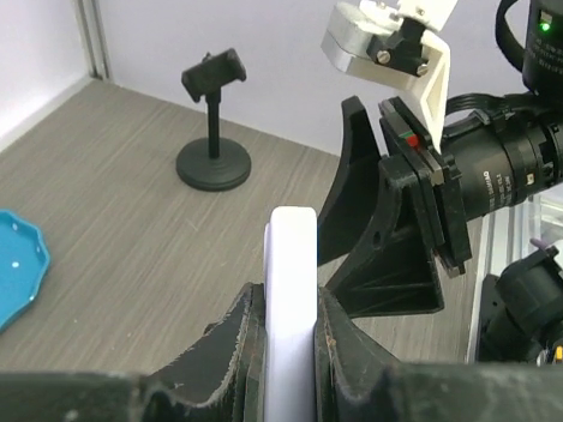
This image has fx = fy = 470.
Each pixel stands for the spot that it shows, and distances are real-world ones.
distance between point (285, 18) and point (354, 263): 55.4 cm
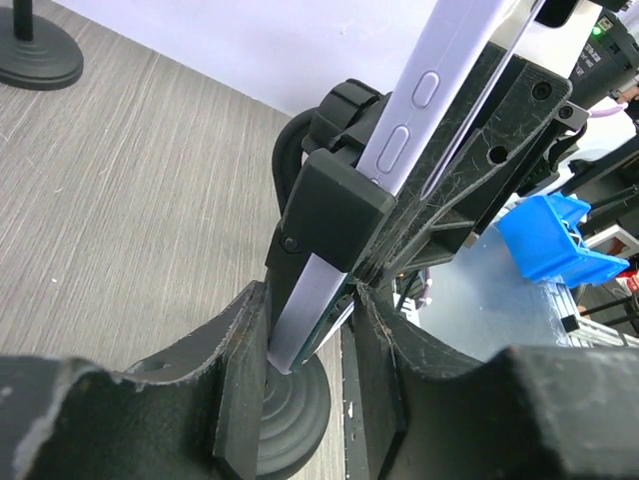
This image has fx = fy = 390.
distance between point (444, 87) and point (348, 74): 61.1 cm
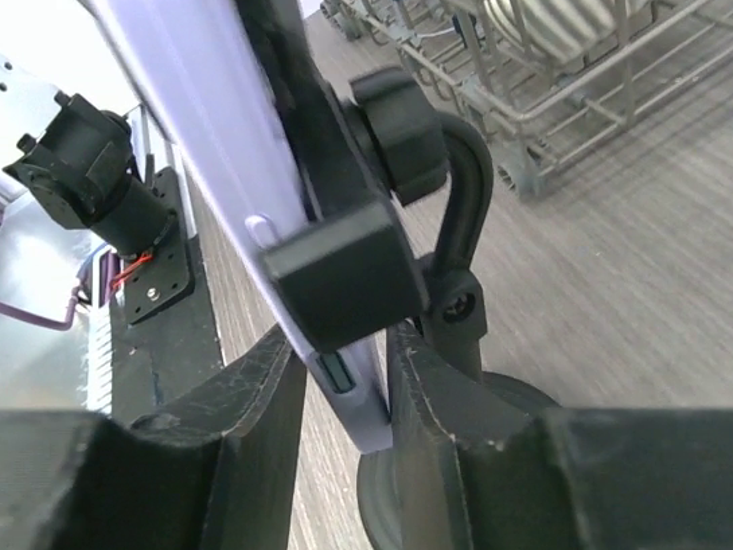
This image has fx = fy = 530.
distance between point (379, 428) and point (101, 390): 36.9 cm
